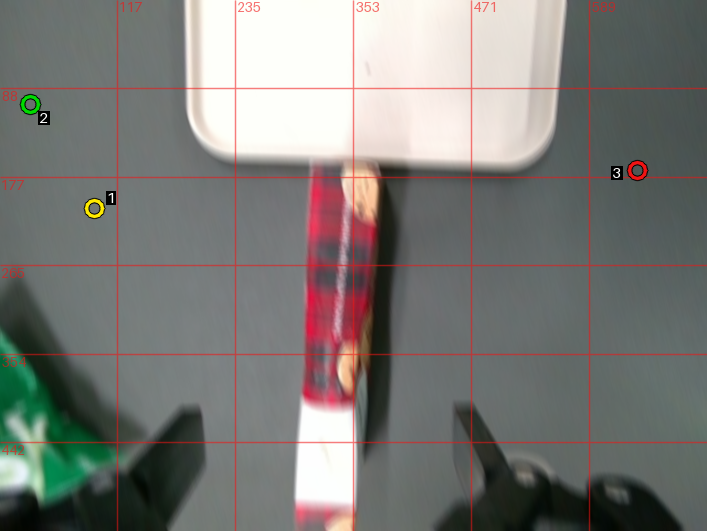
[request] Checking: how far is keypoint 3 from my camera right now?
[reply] 31.8cm from the camera.
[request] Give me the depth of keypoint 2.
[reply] Its depth is about 32.3cm.
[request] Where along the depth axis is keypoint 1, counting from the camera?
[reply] It's roughly 33.4cm from the lens.
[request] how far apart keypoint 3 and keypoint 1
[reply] Close to 41.7cm.
